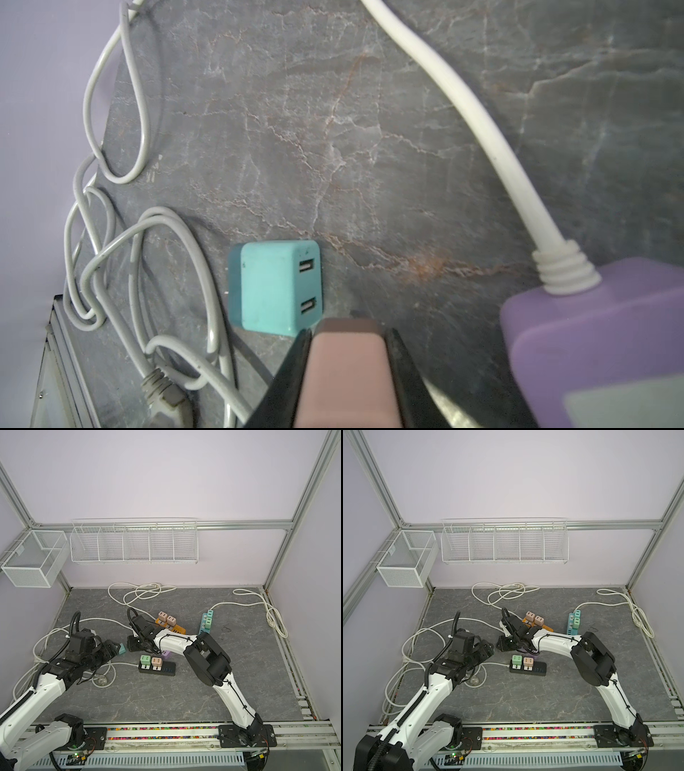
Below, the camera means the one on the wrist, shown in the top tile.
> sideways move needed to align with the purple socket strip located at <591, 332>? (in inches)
right 2.3
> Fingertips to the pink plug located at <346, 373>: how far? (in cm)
2.8
